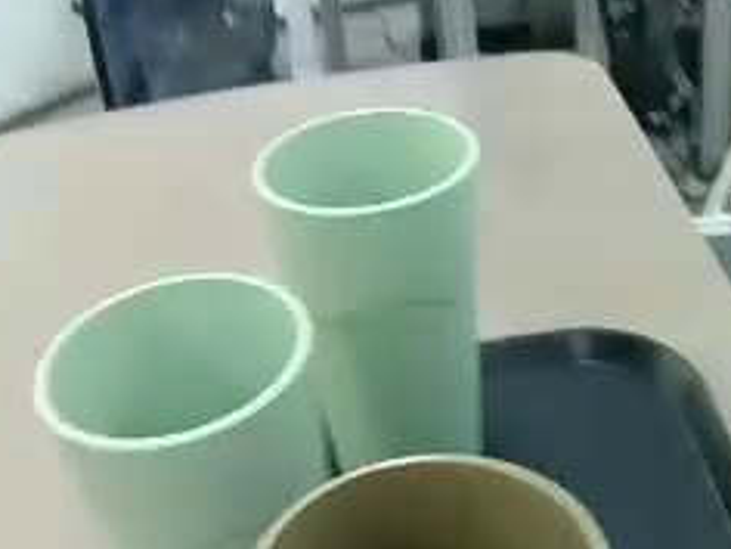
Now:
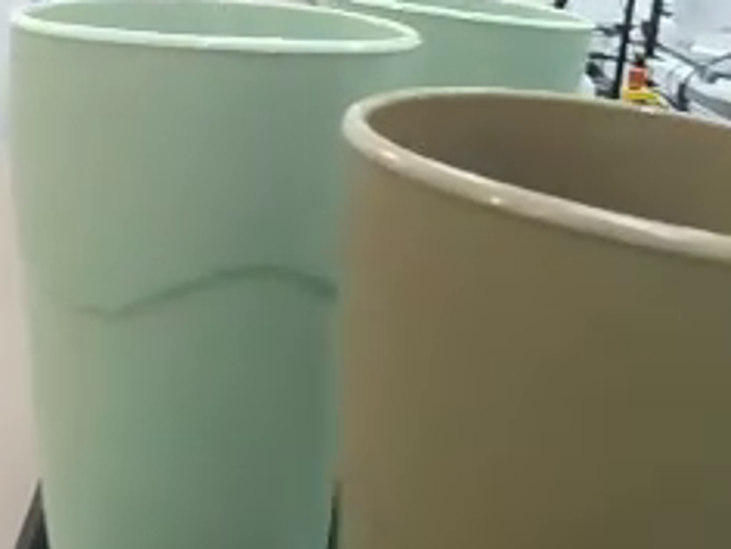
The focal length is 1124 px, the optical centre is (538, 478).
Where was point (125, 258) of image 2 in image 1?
out of view
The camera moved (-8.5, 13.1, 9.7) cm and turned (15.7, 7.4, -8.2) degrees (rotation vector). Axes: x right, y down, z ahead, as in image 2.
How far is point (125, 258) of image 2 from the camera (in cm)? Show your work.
Same point in image 1: out of view, so can't triangulate
Depth ~ 19.4 cm
